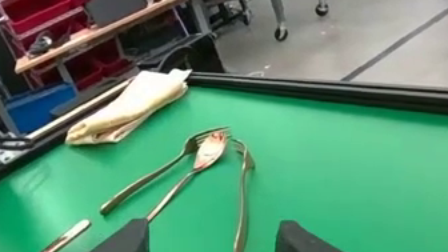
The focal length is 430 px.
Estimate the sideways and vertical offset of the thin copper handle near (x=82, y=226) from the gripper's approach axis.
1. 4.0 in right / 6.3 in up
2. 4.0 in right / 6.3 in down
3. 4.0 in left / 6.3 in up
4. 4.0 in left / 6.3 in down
4.
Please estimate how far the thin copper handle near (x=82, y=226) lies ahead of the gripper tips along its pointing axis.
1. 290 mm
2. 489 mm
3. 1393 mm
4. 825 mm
1.
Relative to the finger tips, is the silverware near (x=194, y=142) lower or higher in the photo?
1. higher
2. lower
1.
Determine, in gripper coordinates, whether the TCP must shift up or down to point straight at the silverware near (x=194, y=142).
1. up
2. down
2.
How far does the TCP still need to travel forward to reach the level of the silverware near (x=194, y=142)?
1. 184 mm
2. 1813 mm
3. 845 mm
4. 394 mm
4.
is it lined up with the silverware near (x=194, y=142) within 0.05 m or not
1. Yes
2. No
2.
